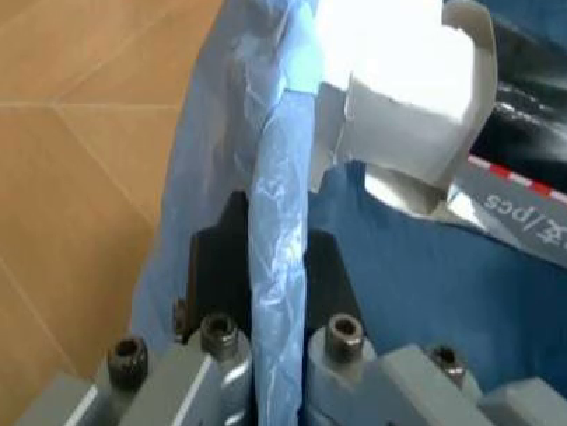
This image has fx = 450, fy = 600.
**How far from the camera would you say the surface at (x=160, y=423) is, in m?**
It's about 0.068 metres away.

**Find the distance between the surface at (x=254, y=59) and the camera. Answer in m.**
The depth is 0.101 metres.

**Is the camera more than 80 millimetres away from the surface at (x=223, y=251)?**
Yes.

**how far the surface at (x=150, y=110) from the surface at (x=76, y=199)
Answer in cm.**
It's about 13.5 centimetres.

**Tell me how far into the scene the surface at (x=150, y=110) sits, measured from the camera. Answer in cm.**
Roughly 57.3 centimetres from the viewpoint.

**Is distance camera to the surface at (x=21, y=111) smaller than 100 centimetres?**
Yes.

